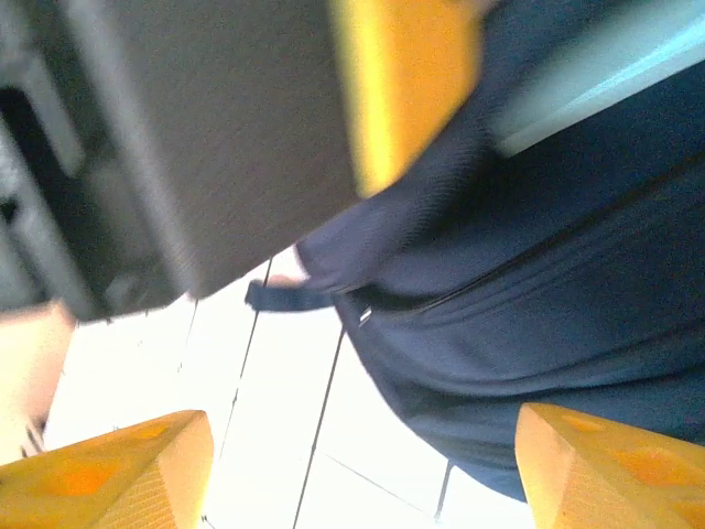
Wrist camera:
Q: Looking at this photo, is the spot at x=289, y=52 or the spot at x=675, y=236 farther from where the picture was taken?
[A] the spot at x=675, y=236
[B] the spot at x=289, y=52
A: [A]
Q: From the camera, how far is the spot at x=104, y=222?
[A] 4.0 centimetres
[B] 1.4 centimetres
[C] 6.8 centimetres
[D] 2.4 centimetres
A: [C]
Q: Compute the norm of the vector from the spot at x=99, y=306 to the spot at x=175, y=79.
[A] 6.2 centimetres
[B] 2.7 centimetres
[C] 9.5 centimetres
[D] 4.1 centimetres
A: [D]
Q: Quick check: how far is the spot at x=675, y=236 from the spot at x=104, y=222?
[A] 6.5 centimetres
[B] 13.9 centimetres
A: [B]
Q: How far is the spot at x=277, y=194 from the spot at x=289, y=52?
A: 1.9 centimetres
